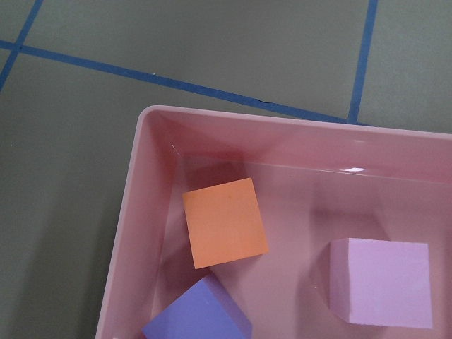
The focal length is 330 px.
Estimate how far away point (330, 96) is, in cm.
35.7
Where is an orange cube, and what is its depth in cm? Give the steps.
Position in the image: (227, 232)
Edge pixels: (215, 186), (232, 260)
Apparent size = sqrt((232 - 215)**2 + (260 - 186)**2) = 76 px
Real size ~ 6.2 cm
Depth = focal length * real size / apparent size = 330 * 6.2 / 76 = 26.9 cm
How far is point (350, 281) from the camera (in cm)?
25.6
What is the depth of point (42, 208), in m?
0.35
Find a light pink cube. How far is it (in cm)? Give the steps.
Position in the image: (378, 277)
Edge pixels: (330, 279), (429, 285)
Apparent size = sqrt((429 - 330)**2 + (285 - 279)**2) = 99 px
Real size ~ 7.9 cm
Depth = focal length * real size / apparent size = 330 * 7.9 / 99 = 26.3 cm
